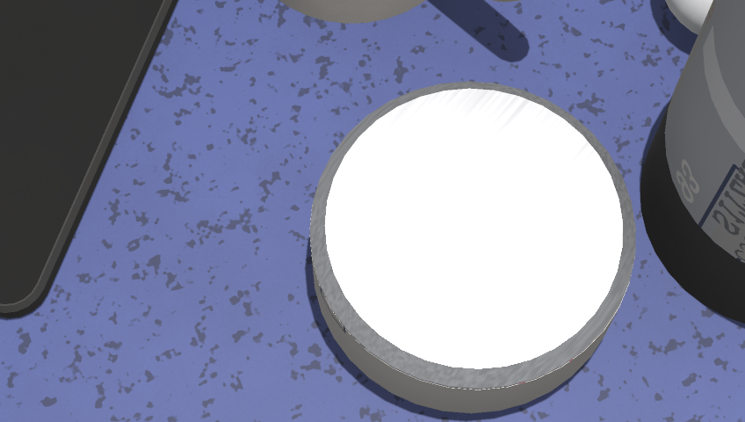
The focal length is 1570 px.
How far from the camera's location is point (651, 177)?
1.402ft

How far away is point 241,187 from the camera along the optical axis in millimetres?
445

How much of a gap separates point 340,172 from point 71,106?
87 mm

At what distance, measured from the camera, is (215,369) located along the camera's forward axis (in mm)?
426

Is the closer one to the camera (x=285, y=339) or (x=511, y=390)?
(x=511, y=390)

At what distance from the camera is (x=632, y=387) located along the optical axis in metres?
0.42

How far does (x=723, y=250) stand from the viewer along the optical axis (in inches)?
15.65

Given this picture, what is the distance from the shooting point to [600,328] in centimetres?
39.8

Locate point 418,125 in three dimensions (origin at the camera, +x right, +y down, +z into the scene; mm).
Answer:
(12, -23, 414)

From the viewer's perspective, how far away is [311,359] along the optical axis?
1.403ft

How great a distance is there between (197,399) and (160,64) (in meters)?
0.10

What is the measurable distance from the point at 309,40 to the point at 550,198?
0.10 metres

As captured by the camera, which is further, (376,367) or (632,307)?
(632,307)

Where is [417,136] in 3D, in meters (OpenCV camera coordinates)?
(0.012, -0.020, 0.413)

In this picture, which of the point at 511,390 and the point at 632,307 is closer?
the point at 511,390

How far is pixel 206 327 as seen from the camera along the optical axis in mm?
431

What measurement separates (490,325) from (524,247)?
0.075 feet

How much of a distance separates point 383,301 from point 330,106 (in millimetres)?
80

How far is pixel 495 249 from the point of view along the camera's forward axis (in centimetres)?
40.2

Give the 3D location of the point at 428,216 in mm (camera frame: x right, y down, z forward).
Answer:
(14, 1, 405)

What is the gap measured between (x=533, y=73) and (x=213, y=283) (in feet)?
0.37
